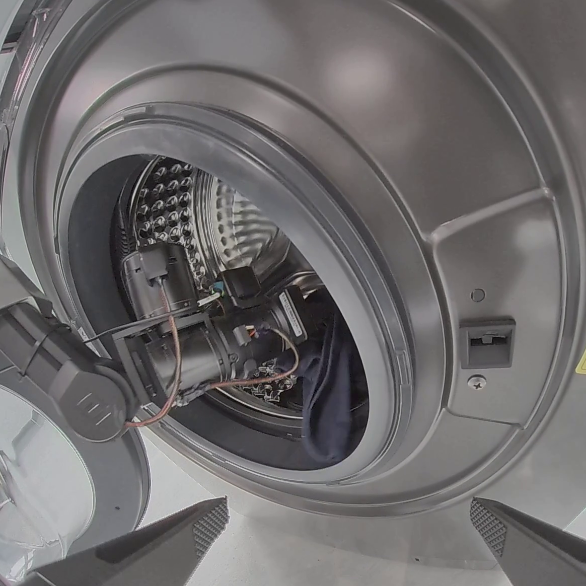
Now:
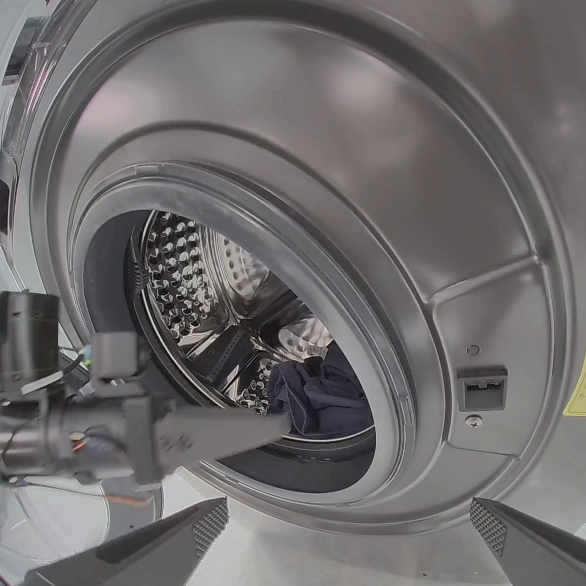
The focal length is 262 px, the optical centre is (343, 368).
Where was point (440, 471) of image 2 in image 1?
[438, 443]
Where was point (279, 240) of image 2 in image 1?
[268, 173]
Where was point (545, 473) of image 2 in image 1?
[551, 445]
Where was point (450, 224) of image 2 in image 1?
[452, 151]
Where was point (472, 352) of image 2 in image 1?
[477, 297]
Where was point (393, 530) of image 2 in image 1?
[386, 511]
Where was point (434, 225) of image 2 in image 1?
[435, 152]
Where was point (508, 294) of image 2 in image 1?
[516, 230]
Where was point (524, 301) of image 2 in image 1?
[534, 238]
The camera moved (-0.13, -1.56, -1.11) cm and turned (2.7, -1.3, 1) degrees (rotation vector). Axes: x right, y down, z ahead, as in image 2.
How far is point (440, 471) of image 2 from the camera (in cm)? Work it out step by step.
Same point in image 1: (438, 443)
Lens distortion: too large to triangulate
Depth by eye ≈ 15.7 cm
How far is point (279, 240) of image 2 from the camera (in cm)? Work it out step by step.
Same point in image 1: (268, 173)
Lens distortion: too large to triangulate
Depth by eye ≈ 9.1 cm
